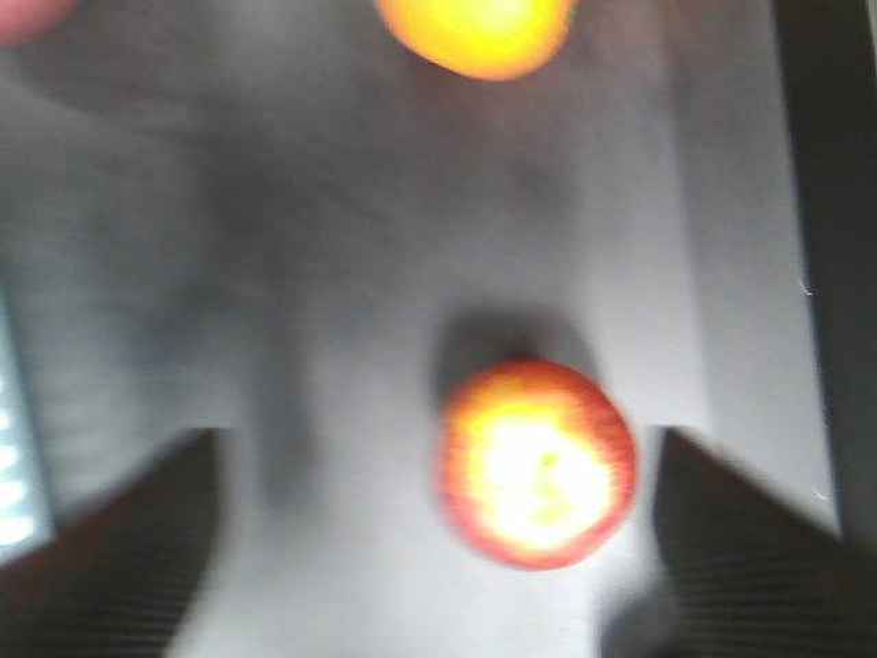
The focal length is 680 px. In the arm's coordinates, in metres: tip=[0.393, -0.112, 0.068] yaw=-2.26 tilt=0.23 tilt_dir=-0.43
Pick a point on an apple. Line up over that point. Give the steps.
Apple: at (539, 462)
Where the gripper would land: (452, 329)
Error right in the picture ≈ 0.028 m
Error up in the picture ≈ -0.028 m
Picture right, in the arm's axes = (cos(yaw), sin(yaw)) = (cos(-2.26), sin(-2.26)) = (-0.636, -0.772)
Picture up, in the arm's axes = (-sin(yaw), cos(yaw)) = (0.772, -0.636)
Move = error right × picture right + error up × picture up = 0.028 × (-0.636, -0.772) + (-0.028) × (0.772, -0.636) = (-0.039, -0.004) m
Target = tip + move = (0.393, -0.112) + (-0.039, -0.004) = (0.354, -0.116) m
Distance to move = √((-0.039)² + (-0.004)²) = 0.039 m
Lined up before moving (within 0.02 m)? 0.039 ≥ 0.02, so no
